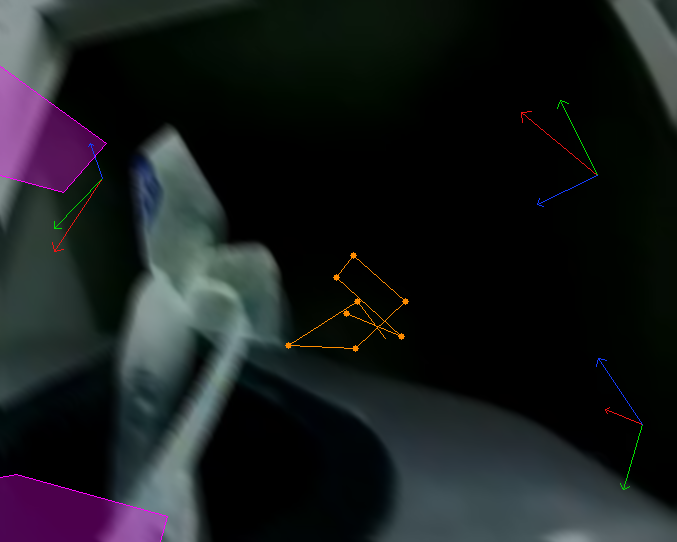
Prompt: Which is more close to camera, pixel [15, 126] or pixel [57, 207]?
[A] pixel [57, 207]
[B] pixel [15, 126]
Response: B

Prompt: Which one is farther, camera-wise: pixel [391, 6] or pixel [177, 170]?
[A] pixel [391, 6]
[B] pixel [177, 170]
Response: A

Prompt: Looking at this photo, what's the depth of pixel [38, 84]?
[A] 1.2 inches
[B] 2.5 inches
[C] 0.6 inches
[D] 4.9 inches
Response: D

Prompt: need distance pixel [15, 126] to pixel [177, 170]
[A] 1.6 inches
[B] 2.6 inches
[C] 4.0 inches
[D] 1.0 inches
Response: C

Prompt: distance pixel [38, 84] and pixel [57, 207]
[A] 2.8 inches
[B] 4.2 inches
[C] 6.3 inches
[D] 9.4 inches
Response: A

